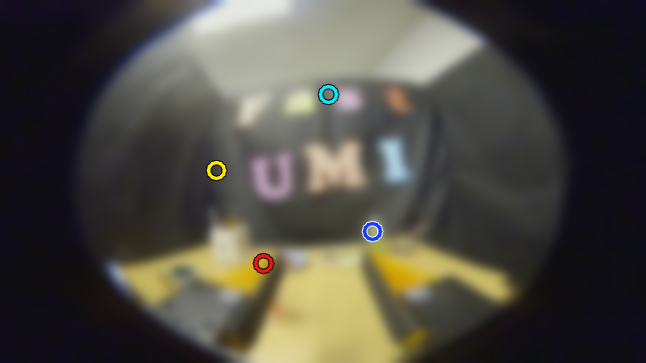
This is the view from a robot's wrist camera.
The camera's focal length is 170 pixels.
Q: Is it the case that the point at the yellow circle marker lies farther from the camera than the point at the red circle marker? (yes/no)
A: Yes.
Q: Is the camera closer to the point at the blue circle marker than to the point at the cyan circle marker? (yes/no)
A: Yes.
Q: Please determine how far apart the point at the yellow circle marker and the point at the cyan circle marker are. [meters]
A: 1.071 m.
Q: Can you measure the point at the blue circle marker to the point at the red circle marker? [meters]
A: 0.495 m.
